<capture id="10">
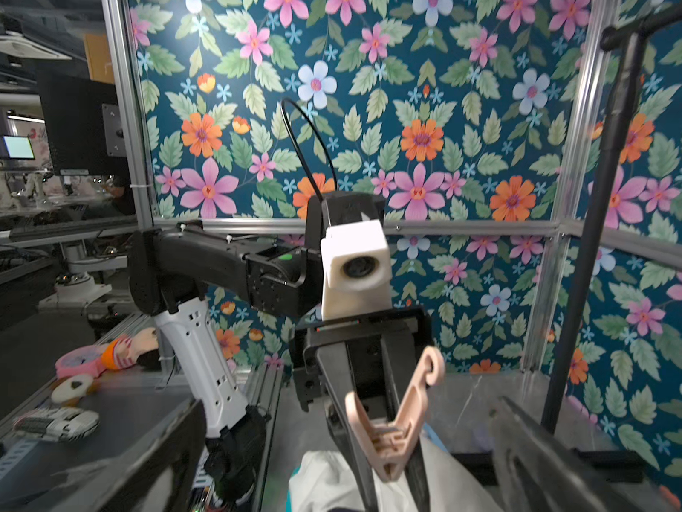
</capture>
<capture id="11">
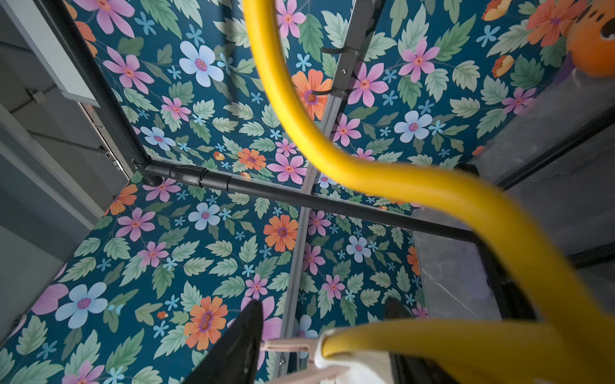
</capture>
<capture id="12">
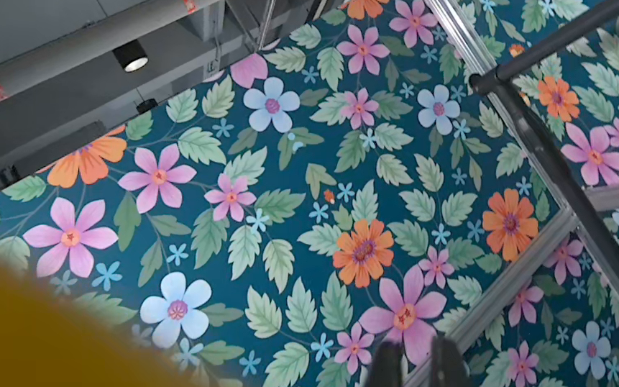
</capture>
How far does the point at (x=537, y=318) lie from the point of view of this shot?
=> 85.6 centimeters
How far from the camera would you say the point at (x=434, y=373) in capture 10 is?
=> 11.5 centimeters
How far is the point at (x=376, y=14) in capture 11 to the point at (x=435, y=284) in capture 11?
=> 61.2 centimeters
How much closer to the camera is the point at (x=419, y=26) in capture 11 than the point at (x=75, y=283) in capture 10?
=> 71.9 centimeters
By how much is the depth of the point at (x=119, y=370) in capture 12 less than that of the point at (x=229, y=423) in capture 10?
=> 41.0 centimeters
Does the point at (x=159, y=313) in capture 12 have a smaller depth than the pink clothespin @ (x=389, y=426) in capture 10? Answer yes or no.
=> No
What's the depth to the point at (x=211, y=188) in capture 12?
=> 76.8 centimeters
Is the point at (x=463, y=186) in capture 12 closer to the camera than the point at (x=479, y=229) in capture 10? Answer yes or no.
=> No
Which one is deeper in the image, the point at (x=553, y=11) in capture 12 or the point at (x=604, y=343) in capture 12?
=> The point at (x=604, y=343) in capture 12
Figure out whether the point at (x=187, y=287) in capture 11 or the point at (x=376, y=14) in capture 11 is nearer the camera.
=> The point at (x=376, y=14) in capture 11
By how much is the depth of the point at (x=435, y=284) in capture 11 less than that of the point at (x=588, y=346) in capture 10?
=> 9.1 centimeters
